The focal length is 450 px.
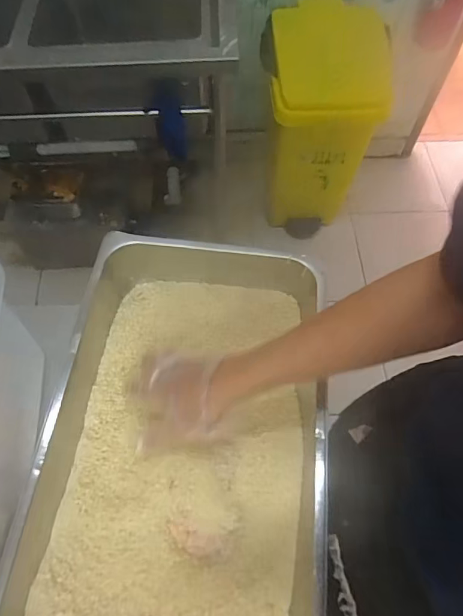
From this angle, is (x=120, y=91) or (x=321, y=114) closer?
(x=120, y=91)

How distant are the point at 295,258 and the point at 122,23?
3.157 ft

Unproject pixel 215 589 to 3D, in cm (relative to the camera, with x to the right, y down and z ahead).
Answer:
(-1.9, 31.5, 52.9)

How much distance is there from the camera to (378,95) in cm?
121.9

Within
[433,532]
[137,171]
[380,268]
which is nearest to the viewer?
[433,532]

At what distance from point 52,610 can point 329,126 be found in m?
1.283

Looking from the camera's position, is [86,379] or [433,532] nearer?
[433,532]

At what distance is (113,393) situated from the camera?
2.058 feet

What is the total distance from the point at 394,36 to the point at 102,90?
1.000m

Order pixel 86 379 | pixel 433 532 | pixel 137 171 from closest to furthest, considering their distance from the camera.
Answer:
pixel 433 532 < pixel 86 379 < pixel 137 171

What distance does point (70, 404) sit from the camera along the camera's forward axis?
62.1 cm

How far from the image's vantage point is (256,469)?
0.568m

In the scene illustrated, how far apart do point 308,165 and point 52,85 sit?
2.789 ft

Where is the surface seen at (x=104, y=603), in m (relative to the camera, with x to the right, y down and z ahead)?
(-0.141, 0.323, 0.513)

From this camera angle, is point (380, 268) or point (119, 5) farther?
point (380, 268)

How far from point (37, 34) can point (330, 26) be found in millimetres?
873

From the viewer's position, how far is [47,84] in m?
0.958

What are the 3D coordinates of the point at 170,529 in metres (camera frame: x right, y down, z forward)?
(-0.072, 0.255, 0.539)

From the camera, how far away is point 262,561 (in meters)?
0.541

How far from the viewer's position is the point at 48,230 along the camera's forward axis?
57.91 inches

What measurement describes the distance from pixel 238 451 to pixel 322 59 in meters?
1.340

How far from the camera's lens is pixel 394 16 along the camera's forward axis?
56.42 inches

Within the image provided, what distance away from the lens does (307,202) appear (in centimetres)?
168.0
